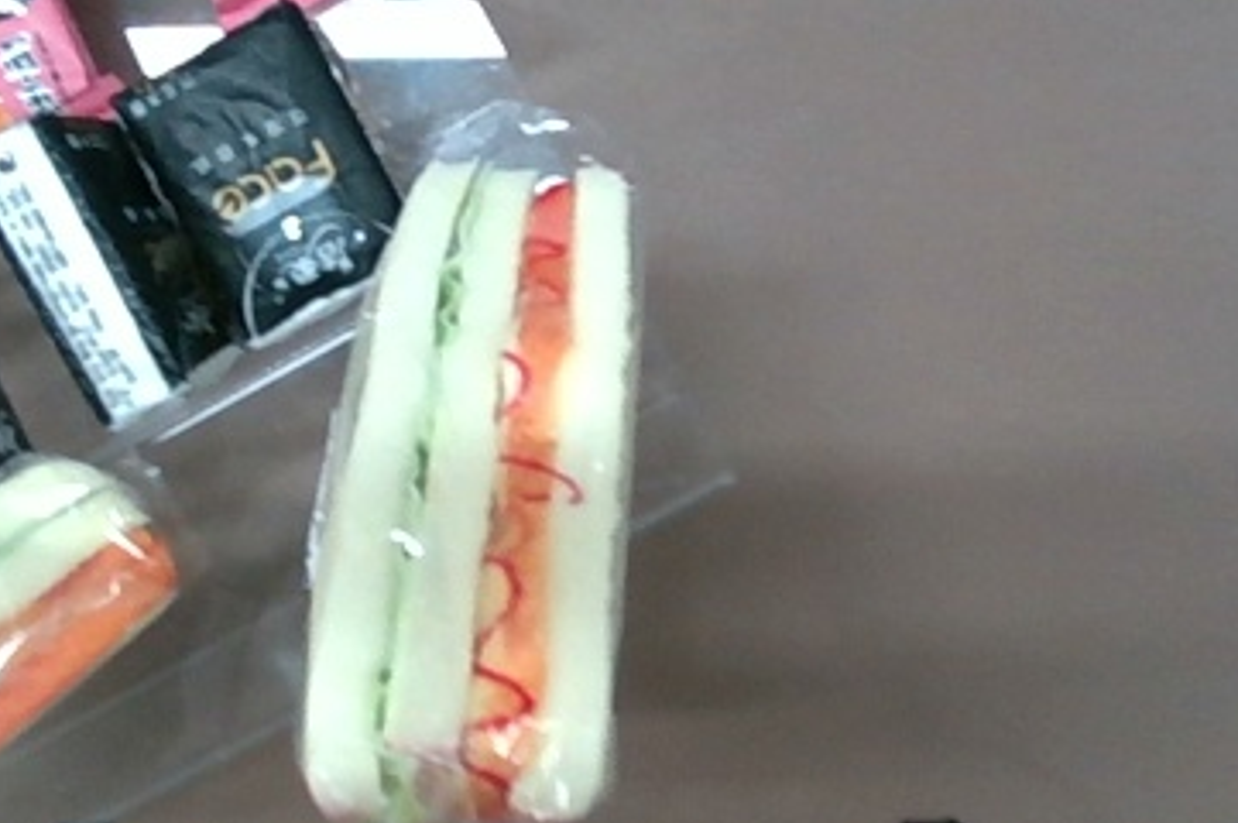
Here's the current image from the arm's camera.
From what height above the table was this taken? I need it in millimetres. 459 mm
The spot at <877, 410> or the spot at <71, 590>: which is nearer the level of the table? the spot at <877, 410>
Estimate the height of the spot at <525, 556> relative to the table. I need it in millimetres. 228 mm
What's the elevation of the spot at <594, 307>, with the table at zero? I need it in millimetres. 190 mm
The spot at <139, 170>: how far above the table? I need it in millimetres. 117 mm
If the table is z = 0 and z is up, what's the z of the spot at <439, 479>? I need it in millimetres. 218 mm
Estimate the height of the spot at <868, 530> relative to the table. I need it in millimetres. 0 mm
